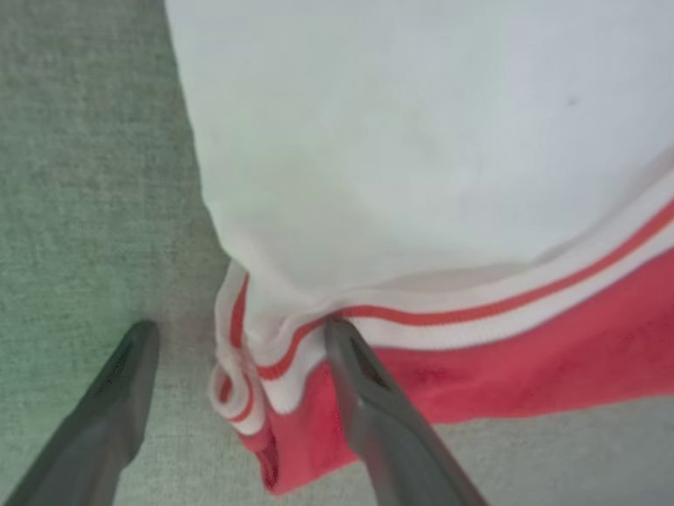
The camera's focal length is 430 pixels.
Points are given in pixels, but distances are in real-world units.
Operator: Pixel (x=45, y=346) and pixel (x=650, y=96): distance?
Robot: 13.9 cm
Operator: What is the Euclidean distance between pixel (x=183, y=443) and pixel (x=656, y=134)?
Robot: 13.3 cm
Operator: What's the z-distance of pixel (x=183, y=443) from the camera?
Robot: 10.5 cm
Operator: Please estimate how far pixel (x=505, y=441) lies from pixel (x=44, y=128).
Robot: 16.4 cm
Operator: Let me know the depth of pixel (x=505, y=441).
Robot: 15.4 cm
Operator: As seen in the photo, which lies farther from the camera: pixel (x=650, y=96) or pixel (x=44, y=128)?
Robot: Pixel (x=650, y=96)
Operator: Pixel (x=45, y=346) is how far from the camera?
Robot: 8.1 cm
